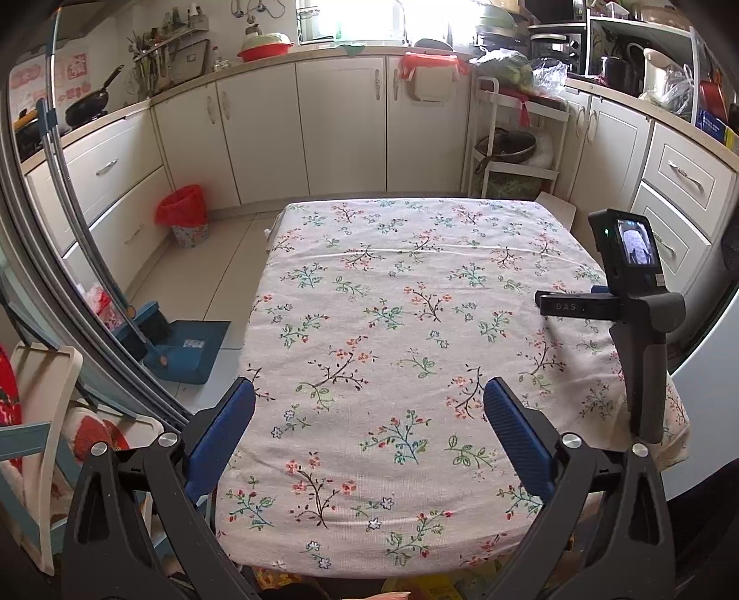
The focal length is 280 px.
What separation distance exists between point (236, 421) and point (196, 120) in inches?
55.28

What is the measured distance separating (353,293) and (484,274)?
0.164 metres

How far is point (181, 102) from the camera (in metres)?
0.841

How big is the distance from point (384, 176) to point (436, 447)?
1.235 metres

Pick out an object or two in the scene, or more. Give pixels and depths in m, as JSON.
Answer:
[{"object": "floral cloth", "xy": [392, 323], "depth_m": 0.283}, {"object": "red liner", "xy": [182, 215], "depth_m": 1.038}]

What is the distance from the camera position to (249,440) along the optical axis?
7.57 inches

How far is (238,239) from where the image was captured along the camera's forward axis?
3.860 ft

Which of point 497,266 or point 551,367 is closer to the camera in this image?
point 551,367

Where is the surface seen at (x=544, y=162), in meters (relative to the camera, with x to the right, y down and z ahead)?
(0.736, -0.577, 0.917)

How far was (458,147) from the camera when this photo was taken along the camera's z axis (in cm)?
110.5

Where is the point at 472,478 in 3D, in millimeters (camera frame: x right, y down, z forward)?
(77, 131, 169)

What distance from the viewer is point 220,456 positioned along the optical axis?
7.4cm

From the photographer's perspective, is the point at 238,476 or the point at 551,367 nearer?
the point at 238,476

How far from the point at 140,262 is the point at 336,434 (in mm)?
1259

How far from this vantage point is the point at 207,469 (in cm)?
6.5

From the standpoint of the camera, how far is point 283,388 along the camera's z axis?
22.9cm

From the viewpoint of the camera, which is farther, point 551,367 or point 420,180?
point 420,180

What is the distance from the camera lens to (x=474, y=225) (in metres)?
0.414
